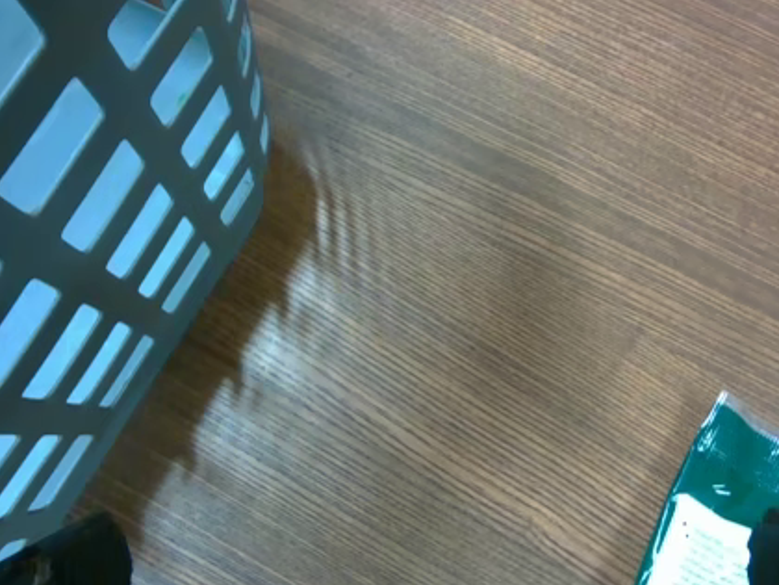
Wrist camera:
Where does the grey basket at (60, 119) sit relative to the end effector, in its frame, along all three axes? Answer in a sentence.

The displacement from the fingertips to the grey basket at (60, 119) in the end-effector frame is 7.4 centimeters left, 5.8 centimeters up and 5.2 centimeters forward.

